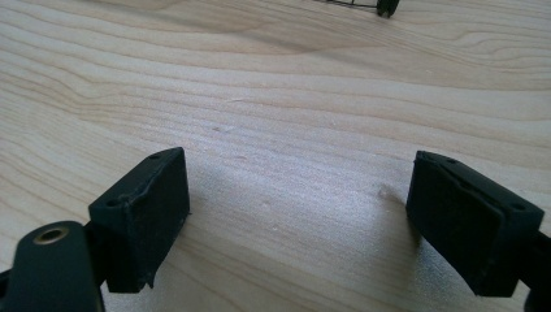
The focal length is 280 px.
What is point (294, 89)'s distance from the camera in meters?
0.126

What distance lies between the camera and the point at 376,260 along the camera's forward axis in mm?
94

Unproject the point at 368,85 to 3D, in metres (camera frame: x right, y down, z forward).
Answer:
(0.042, -0.032, 0.128)

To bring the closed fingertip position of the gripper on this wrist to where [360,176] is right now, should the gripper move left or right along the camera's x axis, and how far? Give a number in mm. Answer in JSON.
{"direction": "right", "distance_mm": 24}

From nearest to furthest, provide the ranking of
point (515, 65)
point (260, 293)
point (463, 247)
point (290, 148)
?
point (463, 247)
point (260, 293)
point (290, 148)
point (515, 65)

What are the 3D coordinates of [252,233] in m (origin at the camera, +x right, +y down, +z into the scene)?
(-0.008, 0.027, 0.097)

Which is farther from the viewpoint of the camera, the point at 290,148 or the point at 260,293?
the point at 290,148

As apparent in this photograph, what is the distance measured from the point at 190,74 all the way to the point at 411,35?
112mm

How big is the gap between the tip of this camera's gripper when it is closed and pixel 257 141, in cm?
2.0

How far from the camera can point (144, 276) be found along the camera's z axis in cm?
6.1

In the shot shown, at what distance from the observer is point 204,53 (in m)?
0.136

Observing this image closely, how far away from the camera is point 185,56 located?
0.135 m

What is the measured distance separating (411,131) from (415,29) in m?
0.065

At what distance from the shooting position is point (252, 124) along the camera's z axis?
118 mm

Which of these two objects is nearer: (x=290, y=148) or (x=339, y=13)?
(x=290, y=148)

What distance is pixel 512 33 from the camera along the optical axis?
145mm

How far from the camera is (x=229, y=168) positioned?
0.356ft

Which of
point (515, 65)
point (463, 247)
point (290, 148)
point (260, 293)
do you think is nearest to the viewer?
point (463, 247)

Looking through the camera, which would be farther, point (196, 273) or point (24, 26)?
point (24, 26)

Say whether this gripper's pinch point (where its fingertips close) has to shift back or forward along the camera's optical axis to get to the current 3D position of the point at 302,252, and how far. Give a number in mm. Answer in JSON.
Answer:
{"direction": "back", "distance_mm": 18}

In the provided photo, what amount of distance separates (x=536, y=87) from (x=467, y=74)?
0.099ft

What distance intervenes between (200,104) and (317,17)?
0.261 ft

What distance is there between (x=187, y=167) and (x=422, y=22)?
0.140m

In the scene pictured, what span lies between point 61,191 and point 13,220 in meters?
0.017

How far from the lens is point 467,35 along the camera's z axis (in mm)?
144

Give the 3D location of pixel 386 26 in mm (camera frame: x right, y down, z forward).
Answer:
(58, -67, 146)

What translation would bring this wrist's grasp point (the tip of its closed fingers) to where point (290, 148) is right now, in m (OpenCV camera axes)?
(-0.003, -0.009, 0.000)
